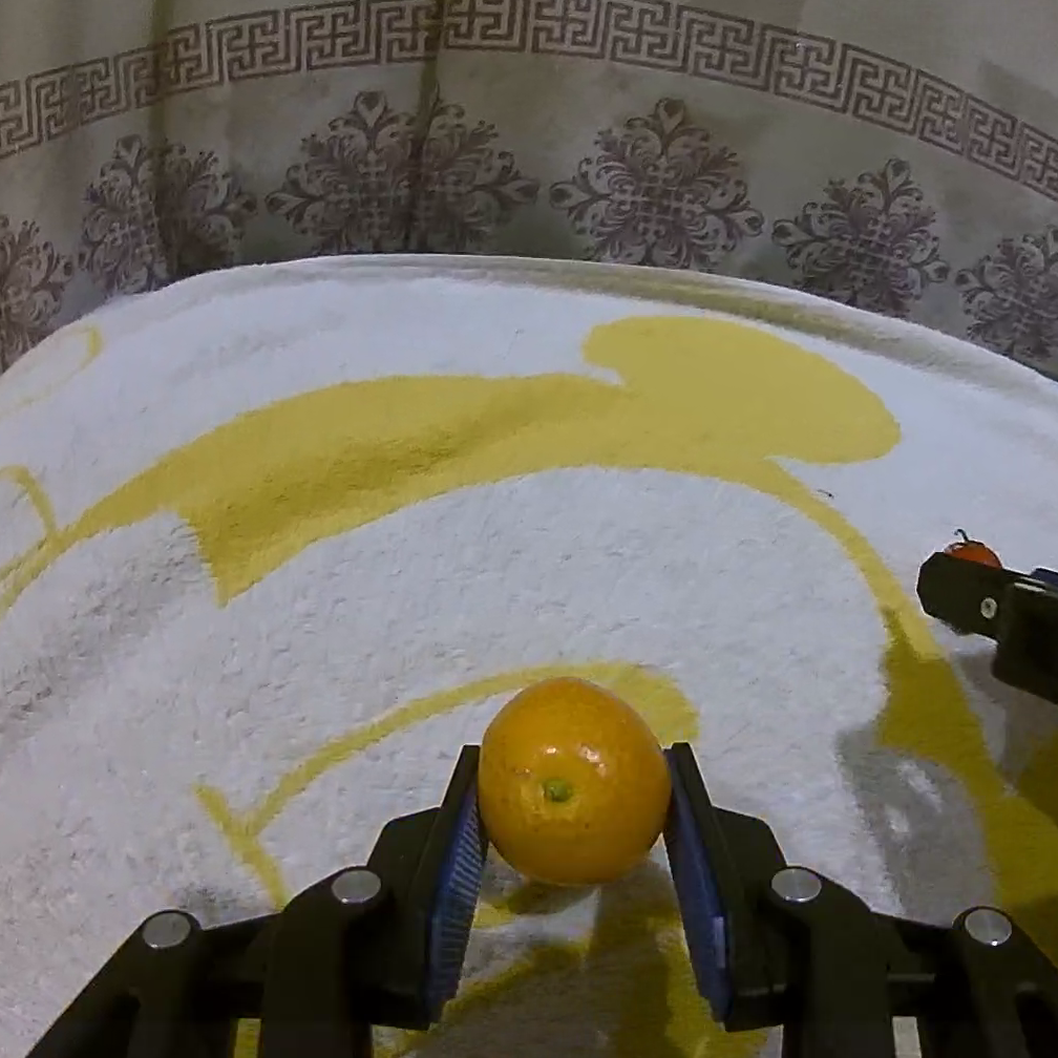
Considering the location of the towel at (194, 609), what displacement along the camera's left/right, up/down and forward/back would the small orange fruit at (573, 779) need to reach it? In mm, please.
106 mm to the left; 24 mm up; 64 mm forward
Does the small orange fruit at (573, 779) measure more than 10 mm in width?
yep
